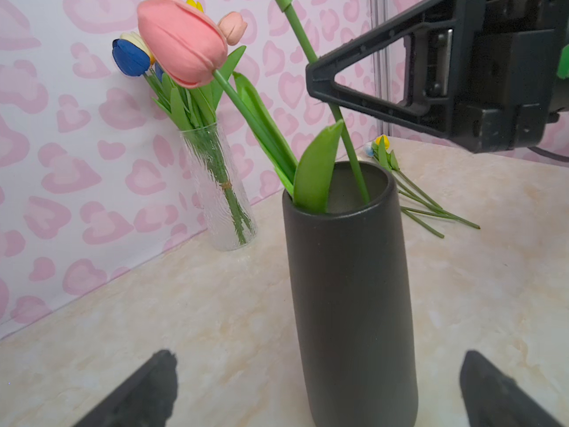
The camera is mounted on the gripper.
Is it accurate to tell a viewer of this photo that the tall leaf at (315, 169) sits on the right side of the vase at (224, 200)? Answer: yes
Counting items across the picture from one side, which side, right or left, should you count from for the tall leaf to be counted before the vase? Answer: right
